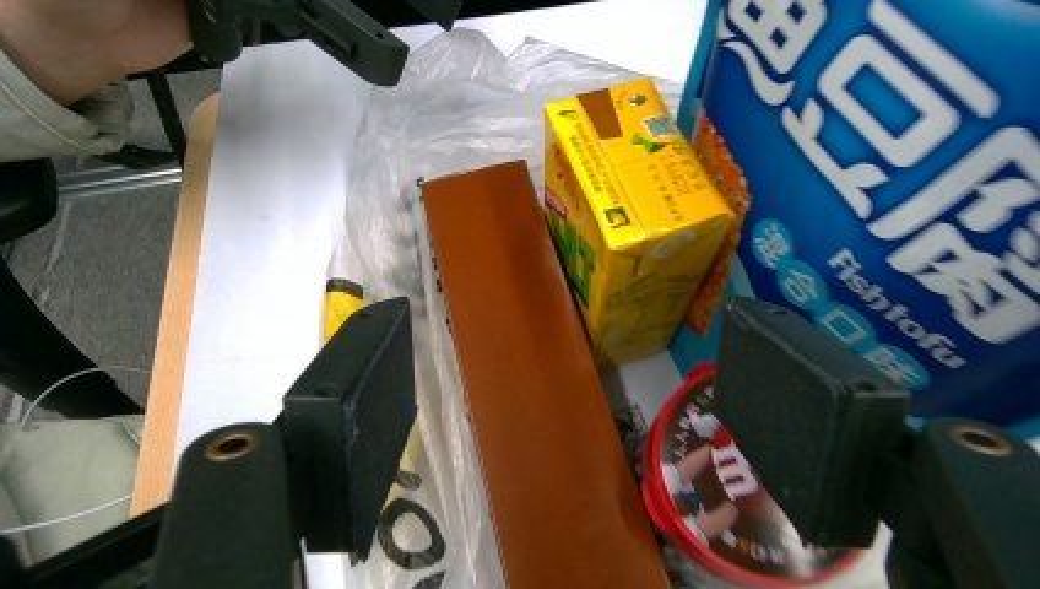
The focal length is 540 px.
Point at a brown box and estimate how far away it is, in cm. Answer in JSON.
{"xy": [567, 514], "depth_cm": 16.8}
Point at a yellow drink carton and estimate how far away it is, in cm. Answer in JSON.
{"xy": [636, 212], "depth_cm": 15.9}
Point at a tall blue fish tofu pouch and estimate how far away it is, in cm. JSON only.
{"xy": [869, 111], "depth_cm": 12.8}
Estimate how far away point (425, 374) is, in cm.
20.5
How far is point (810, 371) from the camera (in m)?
0.072
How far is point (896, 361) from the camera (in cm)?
13.8
